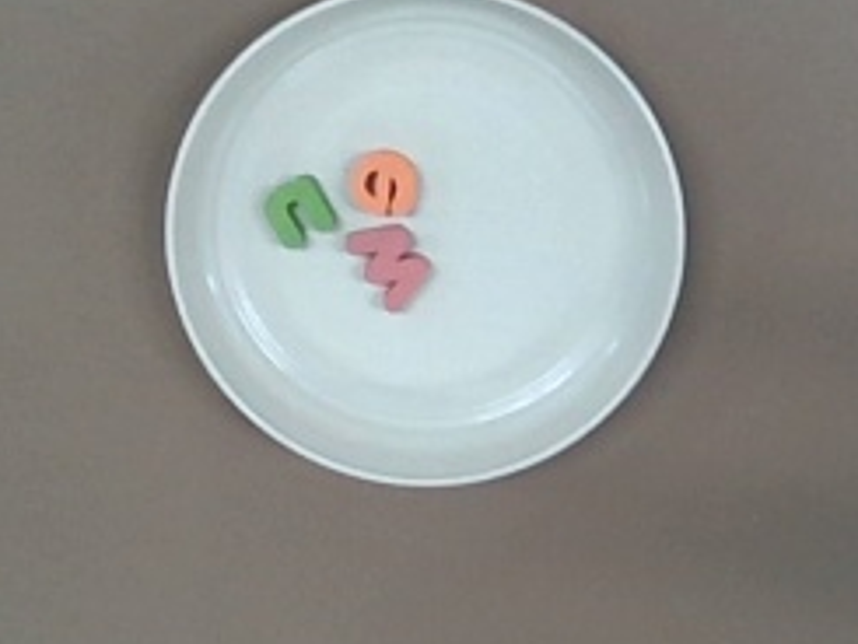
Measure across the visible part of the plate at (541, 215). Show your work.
True size: about 19.8 cm
Opposite edges: (169, 234), (684, 234)
Apparent size = 684 - 169 = 515 px
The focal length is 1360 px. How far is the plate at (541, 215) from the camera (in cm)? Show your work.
Distance = focal length * true size / apparent size = 1360 * 19.8 / 515 = 52.3 cm
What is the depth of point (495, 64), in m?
0.520
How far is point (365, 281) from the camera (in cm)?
54.5
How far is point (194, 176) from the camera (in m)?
0.520
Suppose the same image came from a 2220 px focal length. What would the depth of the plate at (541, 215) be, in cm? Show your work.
Distance = focal length * true size / apparent size = 2220 * 19.8 / 515 = 85.4 cm
